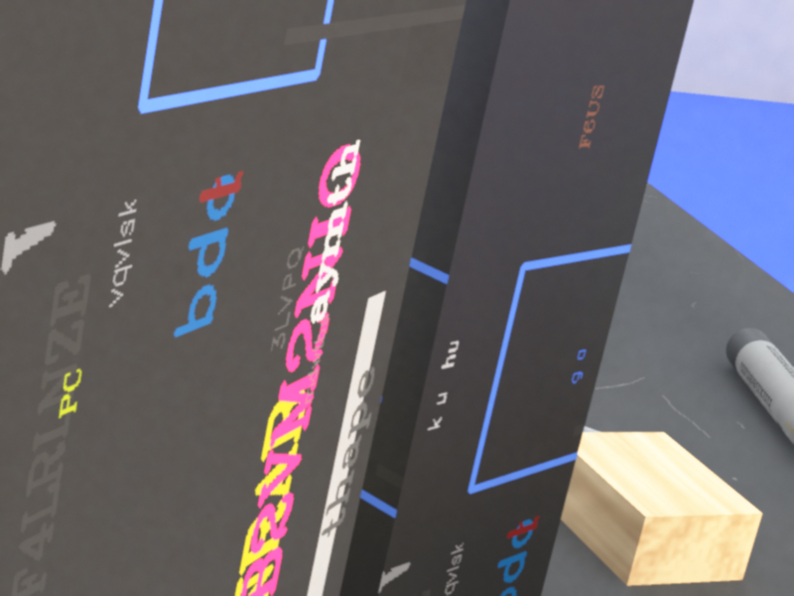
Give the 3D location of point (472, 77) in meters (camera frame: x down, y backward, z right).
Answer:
(-0.043, -0.330, 0.015)

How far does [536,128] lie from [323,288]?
0.288 feet

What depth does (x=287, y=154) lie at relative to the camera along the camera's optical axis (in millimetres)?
248

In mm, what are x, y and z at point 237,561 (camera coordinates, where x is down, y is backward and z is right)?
(43, -278, -26)

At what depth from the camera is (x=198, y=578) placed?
26.7 cm

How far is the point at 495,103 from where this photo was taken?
33.1cm

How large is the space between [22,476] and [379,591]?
0.163 m

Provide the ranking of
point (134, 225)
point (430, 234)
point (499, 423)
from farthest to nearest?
1. point (499, 423)
2. point (430, 234)
3. point (134, 225)

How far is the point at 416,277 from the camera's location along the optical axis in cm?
34.6

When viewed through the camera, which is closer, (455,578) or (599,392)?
(455,578)

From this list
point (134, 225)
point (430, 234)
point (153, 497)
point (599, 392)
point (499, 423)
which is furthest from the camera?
point (599, 392)

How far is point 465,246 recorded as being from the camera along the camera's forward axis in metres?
0.341

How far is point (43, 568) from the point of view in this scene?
224 mm

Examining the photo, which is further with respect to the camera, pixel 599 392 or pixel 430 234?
pixel 599 392

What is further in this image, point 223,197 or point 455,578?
point 455,578

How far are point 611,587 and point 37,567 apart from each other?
27.4cm

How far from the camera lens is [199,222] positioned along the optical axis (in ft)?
0.760

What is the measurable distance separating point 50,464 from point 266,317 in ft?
0.170

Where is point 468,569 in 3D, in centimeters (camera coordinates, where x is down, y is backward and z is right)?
(6.2, -38.9, 1.7)

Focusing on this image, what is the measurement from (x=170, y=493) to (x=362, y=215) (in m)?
0.059

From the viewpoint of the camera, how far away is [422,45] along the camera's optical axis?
278 mm

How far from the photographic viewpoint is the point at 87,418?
0.728 ft

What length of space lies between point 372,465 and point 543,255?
5.8cm
